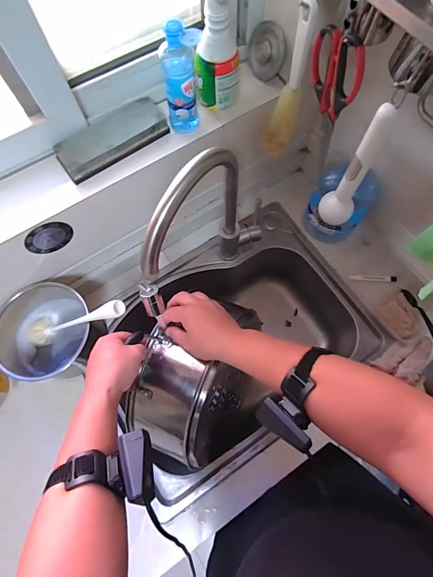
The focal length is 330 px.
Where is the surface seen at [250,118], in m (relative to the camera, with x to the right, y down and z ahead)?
(0.068, -0.335, 0.645)

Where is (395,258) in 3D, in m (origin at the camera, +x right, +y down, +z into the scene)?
(0.404, -0.067, 0.738)

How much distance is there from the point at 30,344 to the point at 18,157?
0.344m

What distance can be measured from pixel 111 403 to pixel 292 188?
0.686m

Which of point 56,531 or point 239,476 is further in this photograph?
point 239,476

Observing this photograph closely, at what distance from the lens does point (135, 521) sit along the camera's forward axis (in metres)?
0.611

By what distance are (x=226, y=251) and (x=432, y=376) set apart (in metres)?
0.578

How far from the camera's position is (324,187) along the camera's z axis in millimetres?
646

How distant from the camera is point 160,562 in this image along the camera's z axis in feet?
1.986

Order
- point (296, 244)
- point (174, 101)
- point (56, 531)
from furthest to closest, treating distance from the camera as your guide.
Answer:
1. point (296, 244)
2. point (174, 101)
3. point (56, 531)

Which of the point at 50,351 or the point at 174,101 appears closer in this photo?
the point at 174,101

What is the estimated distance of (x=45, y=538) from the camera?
29.6cm

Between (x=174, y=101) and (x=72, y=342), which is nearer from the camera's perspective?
(x=174, y=101)

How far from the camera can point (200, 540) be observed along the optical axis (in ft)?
1.947

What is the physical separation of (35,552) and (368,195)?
0.710 meters

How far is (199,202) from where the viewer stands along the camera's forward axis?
0.730 m

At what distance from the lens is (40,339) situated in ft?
2.144

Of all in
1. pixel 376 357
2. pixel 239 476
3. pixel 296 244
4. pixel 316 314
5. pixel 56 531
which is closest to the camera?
pixel 56 531

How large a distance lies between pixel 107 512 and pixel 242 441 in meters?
0.376

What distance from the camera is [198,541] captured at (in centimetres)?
59.2

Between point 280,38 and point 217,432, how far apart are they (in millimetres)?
721

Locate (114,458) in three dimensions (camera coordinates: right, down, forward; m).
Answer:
(-0.112, 0.186, 0.367)

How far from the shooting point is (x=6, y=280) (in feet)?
2.292
